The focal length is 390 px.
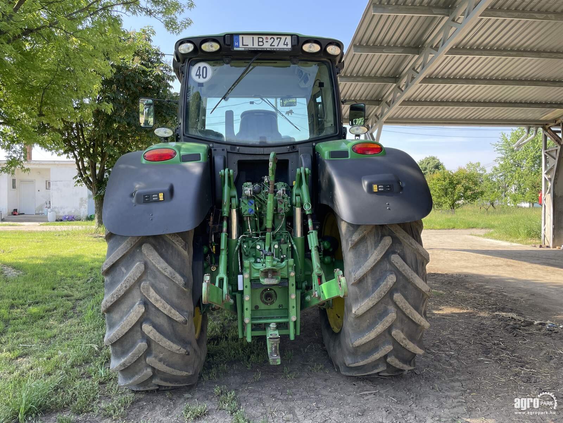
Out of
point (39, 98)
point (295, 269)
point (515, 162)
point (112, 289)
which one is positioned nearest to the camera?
point (112, 289)

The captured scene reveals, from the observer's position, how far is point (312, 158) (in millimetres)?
3121

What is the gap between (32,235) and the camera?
13406 millimetres

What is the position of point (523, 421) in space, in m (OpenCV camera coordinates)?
(1.41, 1.23, 2.30)

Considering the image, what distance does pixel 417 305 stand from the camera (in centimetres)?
243

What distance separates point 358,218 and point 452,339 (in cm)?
214

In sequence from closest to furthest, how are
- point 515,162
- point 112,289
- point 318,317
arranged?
point 112,289
point 318,317
point 515,162

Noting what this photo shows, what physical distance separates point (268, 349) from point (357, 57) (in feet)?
24.0

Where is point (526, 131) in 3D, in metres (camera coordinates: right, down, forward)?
(7.41, -2.42, 11.90)

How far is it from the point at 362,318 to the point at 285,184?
117 cm

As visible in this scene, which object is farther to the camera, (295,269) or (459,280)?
(459,280)

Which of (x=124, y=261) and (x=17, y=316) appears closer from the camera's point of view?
(x=124, y=261)

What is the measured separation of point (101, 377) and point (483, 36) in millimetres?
8168

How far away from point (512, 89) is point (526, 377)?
832 centimetres

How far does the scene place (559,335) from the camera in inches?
152

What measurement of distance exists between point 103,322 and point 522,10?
791cm

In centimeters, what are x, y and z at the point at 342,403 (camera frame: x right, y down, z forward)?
(39, 121, 248)

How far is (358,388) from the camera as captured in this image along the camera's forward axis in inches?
105

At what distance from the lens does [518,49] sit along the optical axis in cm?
778

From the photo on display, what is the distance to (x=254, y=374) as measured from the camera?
2.86 m

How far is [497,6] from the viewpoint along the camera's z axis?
6594 millimetres

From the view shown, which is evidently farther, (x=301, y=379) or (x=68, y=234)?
(x=68, y=234)

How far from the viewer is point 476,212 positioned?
26.0m
